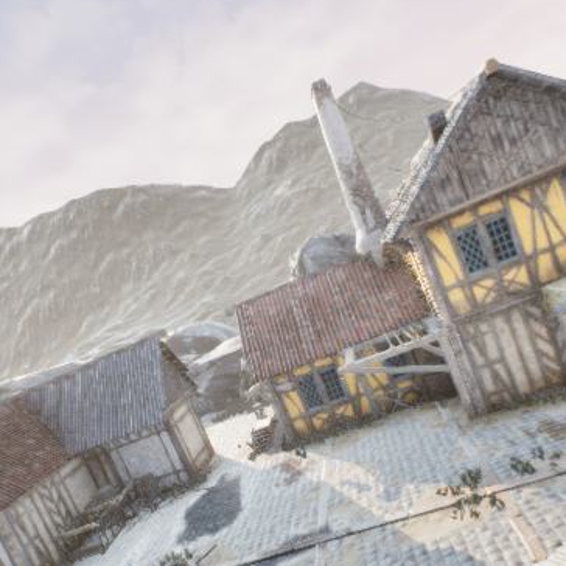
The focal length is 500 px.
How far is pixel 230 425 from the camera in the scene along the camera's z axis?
25.8 m

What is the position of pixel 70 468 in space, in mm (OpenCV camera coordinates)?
(-8398, 7356, 18176)

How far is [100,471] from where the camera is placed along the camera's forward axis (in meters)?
19.3

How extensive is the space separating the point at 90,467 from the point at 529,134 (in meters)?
19.0

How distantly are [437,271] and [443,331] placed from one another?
1.75 m

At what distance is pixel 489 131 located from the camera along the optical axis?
46.8ft

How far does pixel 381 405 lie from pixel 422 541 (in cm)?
828

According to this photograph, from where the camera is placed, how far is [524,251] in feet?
47.7

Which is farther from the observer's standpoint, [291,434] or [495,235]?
[291,434]

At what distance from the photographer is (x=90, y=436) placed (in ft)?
61.3

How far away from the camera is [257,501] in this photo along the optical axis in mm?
14775

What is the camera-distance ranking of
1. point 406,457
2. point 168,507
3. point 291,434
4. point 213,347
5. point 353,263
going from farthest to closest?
point 213,347, point 353,263, point 291,434, point 168,507, point 406,457

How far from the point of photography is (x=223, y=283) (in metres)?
80.4

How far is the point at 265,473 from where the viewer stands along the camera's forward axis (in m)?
16.9

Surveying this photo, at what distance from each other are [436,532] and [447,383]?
788 cm

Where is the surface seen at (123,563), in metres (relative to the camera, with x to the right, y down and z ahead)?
(-4.92, 8.67, 13.86)

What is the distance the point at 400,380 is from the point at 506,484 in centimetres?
746

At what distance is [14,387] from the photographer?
115 ft

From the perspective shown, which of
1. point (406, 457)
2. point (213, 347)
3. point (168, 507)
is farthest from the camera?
point (213, 347)

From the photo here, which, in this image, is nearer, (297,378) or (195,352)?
(297,378)

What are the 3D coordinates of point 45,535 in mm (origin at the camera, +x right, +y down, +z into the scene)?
(-8183, 8702, 15440)

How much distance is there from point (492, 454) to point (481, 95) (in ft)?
30.3

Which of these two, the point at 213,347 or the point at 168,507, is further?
the point at 213,347
